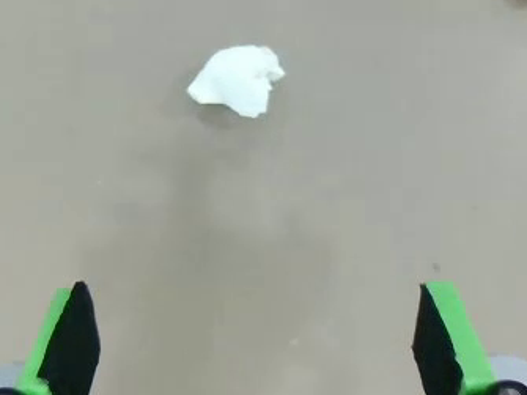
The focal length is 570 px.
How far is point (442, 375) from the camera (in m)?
0.108
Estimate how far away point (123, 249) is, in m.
0.363
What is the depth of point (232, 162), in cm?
38.1
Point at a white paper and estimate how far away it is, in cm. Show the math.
Location: (238, 76)
Opposite edges: (228, 106), (246, 46)
Size in the image = sqrt((246 - 228)^2 + (106 - 46)^2) = 63 px
Actual size: about 4.1 cm
Distance from the camera = focal length * actual size / size in the image = 570 * 4.1 / 63 = 37.1 cm
